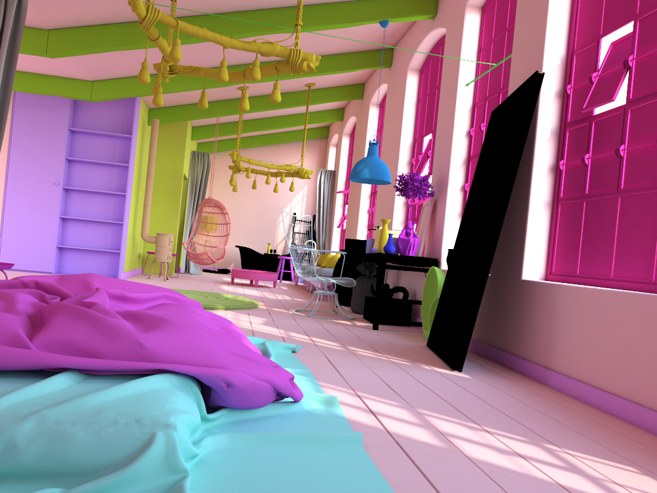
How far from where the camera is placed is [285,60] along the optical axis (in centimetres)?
880

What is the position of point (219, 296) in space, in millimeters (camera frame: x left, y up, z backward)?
(1457, -575, -7578)

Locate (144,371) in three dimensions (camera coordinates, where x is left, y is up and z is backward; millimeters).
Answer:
(687, -444, -2125)

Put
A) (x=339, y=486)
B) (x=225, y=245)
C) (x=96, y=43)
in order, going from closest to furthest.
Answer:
(x=339, y=486)
(x=96, y=43)
(x=225, y=245)

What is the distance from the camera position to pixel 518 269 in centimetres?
448

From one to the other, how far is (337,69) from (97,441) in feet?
26.5

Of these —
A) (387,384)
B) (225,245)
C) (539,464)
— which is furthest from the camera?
(225,245)

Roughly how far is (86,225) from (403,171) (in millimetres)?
5224

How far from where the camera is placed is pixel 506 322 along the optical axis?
15.0 ft

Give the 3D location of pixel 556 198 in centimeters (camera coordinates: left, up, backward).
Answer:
(-176, 43, -440)

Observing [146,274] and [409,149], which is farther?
[146,274]

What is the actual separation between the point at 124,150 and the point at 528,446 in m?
8.51

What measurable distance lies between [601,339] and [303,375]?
1800 millimetres

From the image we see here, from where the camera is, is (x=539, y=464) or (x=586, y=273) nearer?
(x=539, y=464)

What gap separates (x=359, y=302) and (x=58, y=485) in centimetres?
596

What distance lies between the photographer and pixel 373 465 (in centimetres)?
208

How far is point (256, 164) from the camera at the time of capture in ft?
33.3

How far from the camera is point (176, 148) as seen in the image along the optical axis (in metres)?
11.4

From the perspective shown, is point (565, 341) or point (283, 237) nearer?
point (565, 341)

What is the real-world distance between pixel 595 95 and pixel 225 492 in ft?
11.9

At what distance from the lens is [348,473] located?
6.47ft

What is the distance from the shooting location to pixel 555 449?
2487 mm

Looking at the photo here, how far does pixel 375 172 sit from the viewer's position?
22.3 feet
